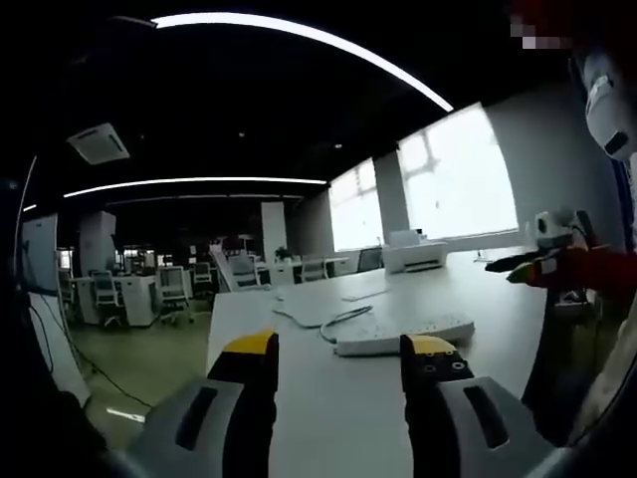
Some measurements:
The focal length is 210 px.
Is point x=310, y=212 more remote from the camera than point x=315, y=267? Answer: Yes.
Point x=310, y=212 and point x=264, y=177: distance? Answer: 2.12m.
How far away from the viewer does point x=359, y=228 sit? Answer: 4.45m.
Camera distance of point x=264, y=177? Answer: 4.18m.
